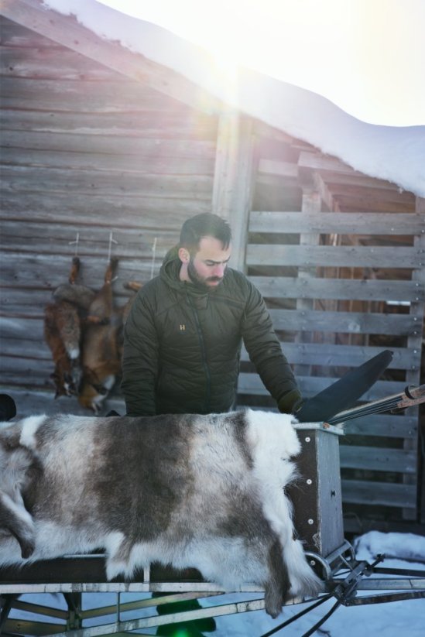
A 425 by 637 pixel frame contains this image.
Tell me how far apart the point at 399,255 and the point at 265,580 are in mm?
4262

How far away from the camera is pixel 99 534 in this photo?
8.45 ft

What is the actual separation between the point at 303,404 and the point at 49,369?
15.2ft

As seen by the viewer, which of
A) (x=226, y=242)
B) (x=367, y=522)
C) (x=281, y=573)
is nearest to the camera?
(x=281, y=573)

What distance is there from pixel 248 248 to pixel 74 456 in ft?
13.1

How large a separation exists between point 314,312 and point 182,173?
1956mm

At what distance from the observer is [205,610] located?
2609mm

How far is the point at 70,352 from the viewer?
6484 millimetres

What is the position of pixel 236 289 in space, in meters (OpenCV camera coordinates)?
(0.14, -0.17, 3.94)

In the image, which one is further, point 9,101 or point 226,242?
point 9,101

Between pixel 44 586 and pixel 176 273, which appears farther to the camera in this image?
pixel 176 273

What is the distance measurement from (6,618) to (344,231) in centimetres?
442

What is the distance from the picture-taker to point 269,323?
399 centimetres

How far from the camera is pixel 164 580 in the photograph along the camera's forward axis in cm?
253

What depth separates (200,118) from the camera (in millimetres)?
6746

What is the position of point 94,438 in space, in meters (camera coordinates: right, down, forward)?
(-0.47, 0.48, 2.70)

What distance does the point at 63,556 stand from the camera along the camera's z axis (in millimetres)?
2592

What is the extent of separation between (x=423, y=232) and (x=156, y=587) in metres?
4.51

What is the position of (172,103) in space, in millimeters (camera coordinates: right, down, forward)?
(-409, -2187, 6816)

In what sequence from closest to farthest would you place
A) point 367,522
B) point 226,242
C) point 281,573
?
point 281,573 → point 226,242 → point 367,522

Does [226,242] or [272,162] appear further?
[272,162]

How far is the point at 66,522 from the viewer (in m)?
2.60

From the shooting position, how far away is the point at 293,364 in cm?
639
